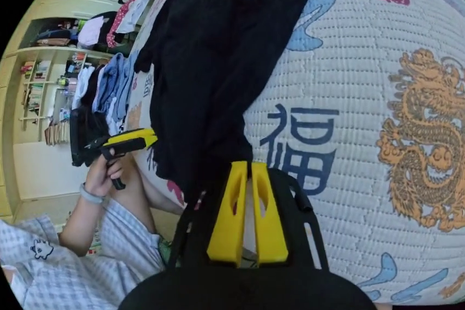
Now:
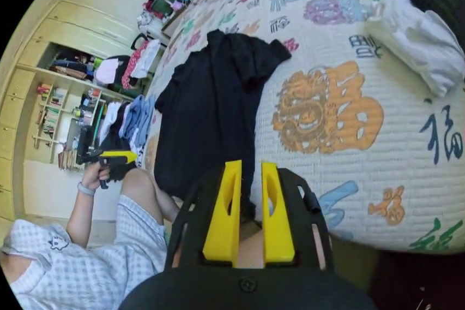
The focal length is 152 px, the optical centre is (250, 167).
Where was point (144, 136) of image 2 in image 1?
[123, 107]
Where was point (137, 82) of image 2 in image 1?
[124, 38]
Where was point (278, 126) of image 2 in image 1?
[388, 152]
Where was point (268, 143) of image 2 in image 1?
[361, 183]
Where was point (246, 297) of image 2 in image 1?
on the gripper
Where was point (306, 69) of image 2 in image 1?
[434, 49]
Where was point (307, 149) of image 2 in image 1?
[425, 217]
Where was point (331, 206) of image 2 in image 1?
[412, 291]
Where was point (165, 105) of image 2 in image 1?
[146, 64]
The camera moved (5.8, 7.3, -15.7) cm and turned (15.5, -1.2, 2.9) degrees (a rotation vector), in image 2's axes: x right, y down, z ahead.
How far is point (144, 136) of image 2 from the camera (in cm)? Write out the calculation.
In image 1: (123, 107)
Lens distortion: too large to triangulate
Depth by eye ≈ 60.0 cm
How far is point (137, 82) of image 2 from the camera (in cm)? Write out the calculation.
In image 1: (124, 38)
Lens distortion: too large to triangulate
Depth by eye ≈ 110.5 cm
